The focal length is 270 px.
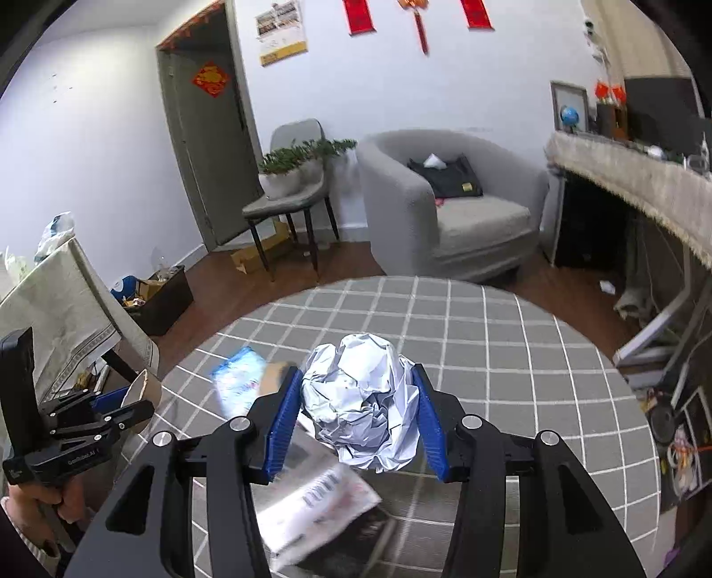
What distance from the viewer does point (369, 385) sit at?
105 mm

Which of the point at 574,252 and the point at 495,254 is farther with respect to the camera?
the point at 574,252

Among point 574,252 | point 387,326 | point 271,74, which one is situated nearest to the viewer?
point 387,326

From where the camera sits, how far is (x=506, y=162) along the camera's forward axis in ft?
3.079

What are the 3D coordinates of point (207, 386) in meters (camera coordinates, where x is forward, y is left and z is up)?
(0.240, 0.150, -0.088)

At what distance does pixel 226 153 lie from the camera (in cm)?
205.8

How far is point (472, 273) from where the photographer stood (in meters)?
0.921

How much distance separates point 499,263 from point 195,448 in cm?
108.2

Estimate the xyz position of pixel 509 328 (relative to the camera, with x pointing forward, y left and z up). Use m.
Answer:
(0.237, -0.152, -0.028)

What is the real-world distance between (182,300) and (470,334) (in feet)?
5.356

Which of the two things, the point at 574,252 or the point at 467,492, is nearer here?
the point at 467,492

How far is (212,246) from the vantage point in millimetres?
2221

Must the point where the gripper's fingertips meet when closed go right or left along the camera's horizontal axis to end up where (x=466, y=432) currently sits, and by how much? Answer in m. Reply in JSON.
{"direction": "right", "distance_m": 0.032}

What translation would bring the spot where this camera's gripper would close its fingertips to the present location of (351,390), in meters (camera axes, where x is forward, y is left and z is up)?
(-0.026, 0.002, 0.001)

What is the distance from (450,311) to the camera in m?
0.275

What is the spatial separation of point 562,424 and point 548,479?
152mm

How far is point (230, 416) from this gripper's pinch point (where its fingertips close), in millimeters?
130

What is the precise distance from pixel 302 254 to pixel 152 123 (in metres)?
1.709

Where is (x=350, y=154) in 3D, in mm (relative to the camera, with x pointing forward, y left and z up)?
(1412, 24, 837)

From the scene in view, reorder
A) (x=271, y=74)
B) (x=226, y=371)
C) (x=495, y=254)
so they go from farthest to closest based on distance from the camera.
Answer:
(x=271, y=74), (x=495, y=254), (x=226, y=371)

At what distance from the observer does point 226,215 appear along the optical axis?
226.2 cm

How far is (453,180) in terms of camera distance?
3.623ft

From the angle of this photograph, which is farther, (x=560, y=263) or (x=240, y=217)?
(x=240, y=217)

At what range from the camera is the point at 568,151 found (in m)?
0.840

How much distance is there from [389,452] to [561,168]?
1.479 metres

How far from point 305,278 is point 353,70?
1210mm

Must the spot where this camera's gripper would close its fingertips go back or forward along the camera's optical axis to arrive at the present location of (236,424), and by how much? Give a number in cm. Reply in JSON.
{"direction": "back", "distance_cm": 5.7}
